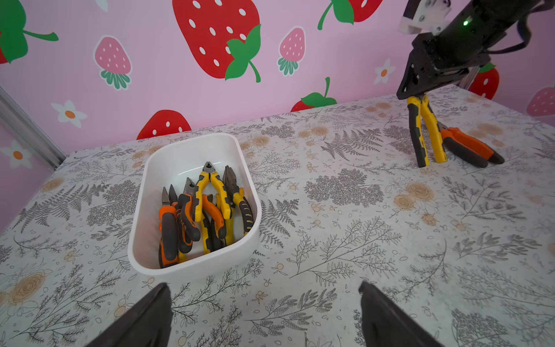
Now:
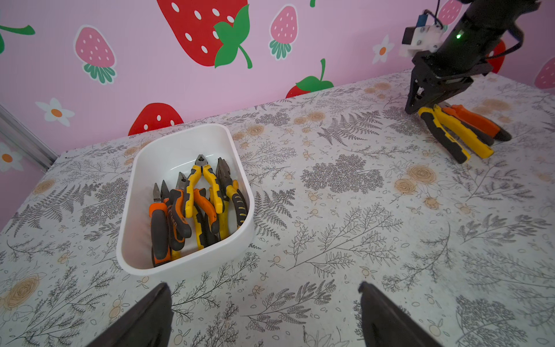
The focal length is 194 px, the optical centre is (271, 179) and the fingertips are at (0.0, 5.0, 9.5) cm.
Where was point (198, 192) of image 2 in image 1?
[206, 198]
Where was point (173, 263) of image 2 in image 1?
[180, 266]
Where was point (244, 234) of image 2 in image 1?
[250, 241]
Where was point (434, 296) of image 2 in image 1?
[430, 309]
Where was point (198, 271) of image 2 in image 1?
[203, 275]
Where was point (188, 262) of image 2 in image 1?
[195, 266]
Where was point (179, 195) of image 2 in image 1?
[188, 200]
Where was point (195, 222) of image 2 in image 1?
[202, 227]
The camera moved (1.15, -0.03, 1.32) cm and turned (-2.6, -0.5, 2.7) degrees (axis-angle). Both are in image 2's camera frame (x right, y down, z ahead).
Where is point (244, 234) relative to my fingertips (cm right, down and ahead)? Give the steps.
Same point in image 1: (250, 241)
Lens distortion: small
Without the rotation = (250, 241) rotated by (2.6, 0.5, -2.7) degrees = (255, 232)
Parallax in x = 255 - 244 = 11 px
Pixels from centre = 255 - 271 = -16 px
Depth = (focal length · move right - pixels from centre · move ahead) / parallax = (194 · 1.15 - (-16) · 1.32) / 11 = (223.1 - (-21.12)) / 11 = 244.22 / 11 = 22.2 cm
Right of the camera ≈ -3.0 cm
Down from the camera ≈ 5.9 cm
From the fingertips = (right, down, depth) - fingertips = (-3.0, 5.9, 22.2) - (0.0, 5.0, 9.5) = (-3.0, 0.9, 12.7) cm
If I closed now, would that point be between the fingertips? no
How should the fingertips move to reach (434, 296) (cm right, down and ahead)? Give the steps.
Same point in image 1: (430, 309)
Lens distortion: small
Without the rotation = (430, 309) rotated by (2.6, 0.5, -2.7) degrees = (434, 290)
Parallax in y = 290 - 296 = -6 px, too small to triangulate
Depth by eye ≈ 20.3 cm
Right of the camera ≈ 17.2 cm
Down from the camera ≈ 11.4 cm
From the fingertips = (right, down, depth) - fingertips = (17.2, 11.4, 20.3) - (0.0, 5.0, 9.5) = (17.2, 6.4, 10.8) cm
If I closed now, would that point be between the fingertips? no
